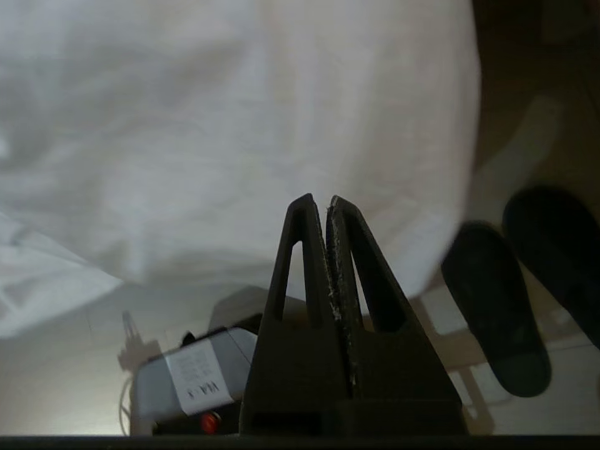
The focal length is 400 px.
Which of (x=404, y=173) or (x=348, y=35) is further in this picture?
(x=404, y=173)

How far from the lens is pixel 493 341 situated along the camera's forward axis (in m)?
0.64

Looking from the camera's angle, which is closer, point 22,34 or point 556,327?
point 22,34

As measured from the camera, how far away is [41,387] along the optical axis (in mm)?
1188

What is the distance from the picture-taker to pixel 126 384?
101.8 cm

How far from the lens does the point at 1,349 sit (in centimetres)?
127.2

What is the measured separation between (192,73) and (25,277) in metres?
0.36

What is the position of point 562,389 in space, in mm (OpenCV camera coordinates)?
(397, 249, 607)

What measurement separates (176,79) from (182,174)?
63 mm

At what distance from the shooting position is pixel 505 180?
0.65 metres

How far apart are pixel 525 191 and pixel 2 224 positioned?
0.69m

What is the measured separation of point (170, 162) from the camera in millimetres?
257

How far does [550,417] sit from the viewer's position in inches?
24.25

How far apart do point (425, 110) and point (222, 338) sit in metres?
0.47

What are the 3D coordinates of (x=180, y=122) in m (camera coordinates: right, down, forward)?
(-0.070, -0.061, 0.237)

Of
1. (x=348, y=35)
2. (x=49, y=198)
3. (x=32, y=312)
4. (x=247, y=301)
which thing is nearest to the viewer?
(x=348, y=35)

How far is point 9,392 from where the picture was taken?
127.1 centimetres

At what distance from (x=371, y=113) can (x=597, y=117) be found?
1.829 ft

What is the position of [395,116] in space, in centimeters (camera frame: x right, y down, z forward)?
(5.3, -6.0, 22.3)

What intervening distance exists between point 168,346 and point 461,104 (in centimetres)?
89.6

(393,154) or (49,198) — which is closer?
(393,154)

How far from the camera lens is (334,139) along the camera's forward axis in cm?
22.7

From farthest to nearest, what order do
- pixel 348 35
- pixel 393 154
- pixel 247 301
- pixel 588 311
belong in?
pixel 247 301
pixel 588 311
pixel 393 154
pixel 348 35
